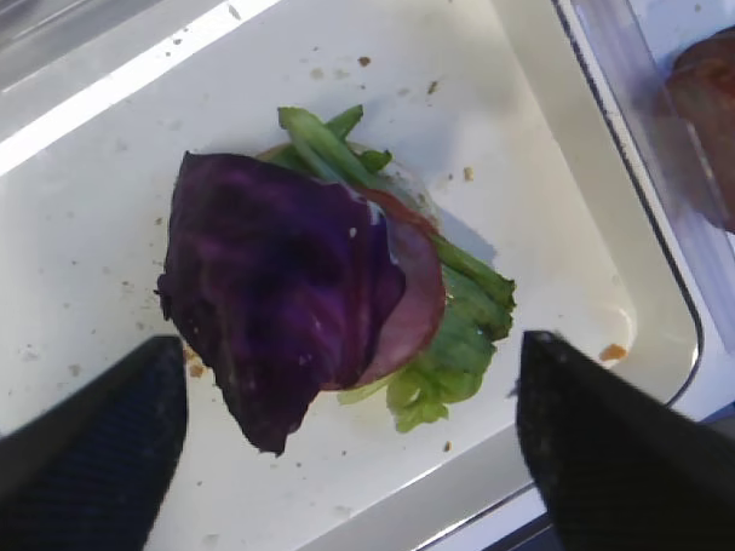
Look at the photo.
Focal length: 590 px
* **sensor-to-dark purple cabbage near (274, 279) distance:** 16.5 cm
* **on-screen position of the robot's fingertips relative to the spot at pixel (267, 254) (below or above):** below
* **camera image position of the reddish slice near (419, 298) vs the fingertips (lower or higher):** higher
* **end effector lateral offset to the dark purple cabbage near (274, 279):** 2.1 cm left
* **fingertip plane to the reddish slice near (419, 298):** 5.4 cm
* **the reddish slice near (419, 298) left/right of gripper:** right
